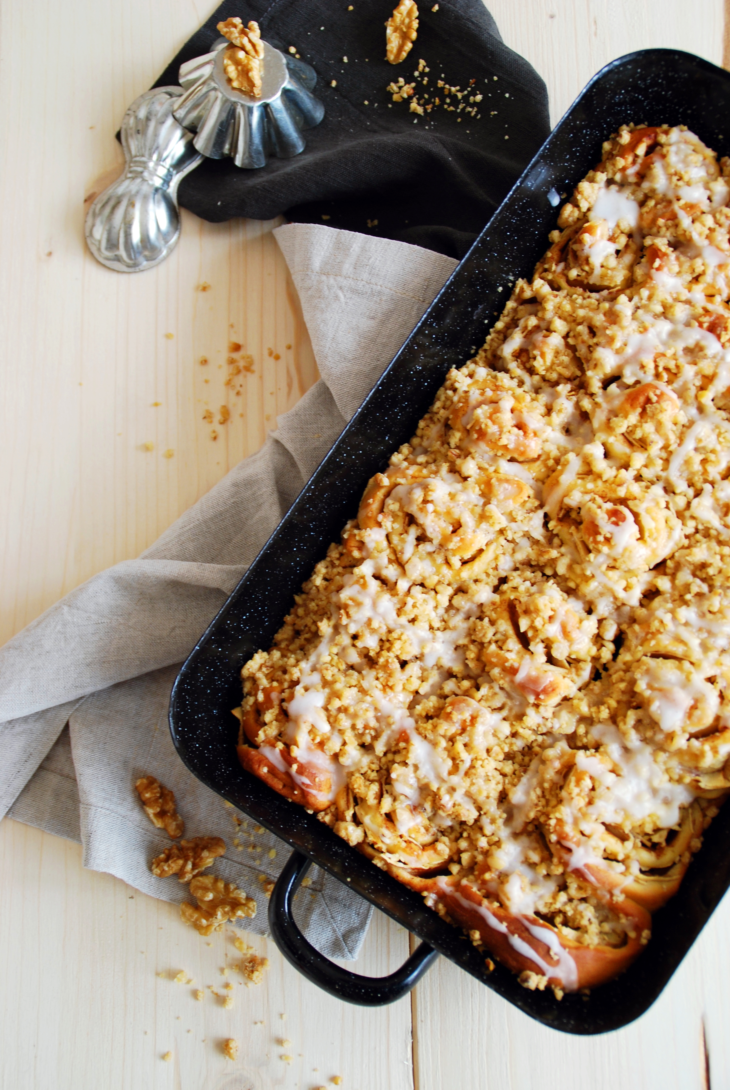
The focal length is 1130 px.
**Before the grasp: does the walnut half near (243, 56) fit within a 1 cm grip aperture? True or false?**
false

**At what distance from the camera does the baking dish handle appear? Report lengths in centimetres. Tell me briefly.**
The depth is 44.7 cm.

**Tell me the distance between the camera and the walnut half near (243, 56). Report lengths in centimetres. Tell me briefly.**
55.5 cm, roughly.

